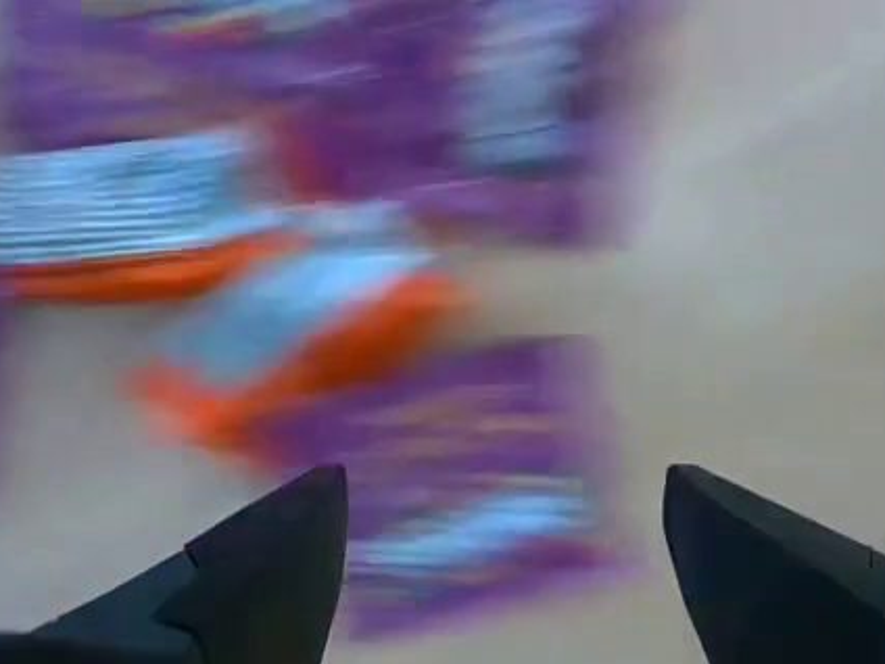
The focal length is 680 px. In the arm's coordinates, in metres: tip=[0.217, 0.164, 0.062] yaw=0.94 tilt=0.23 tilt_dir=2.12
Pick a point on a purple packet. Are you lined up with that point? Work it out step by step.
Purple packet: pixel (462, 481)
Where the gripper would land: (465, 414)
Gap right in the image ≈ -0.001 m
Gap up in the image ≈ -0.019 m
Image right, in the arm's axes = (cos(yaw), sin(yaw)) = (cos(0.94), sin(0.94)) = (0.590, 0.808)
Image up, in the arm's axes = (-sin(yaw), cos(yaw)) = (-0.808, 0.590)
Move = gap right × image right + gap up × image up = -0.001 × (0.590, 0.808) + (-0.019) × (-0.808, 0.590) = (0.015, -0.012) m
New position = tip + move = (0.217, 0.164) + (0.015, -0.012) = (0.232, 0.152) m
Distance to move = √(0.015² + (-0.012)²) = 0.019 m
Lined up (within 0.02 m)? 0.019 < 0.02, so yes
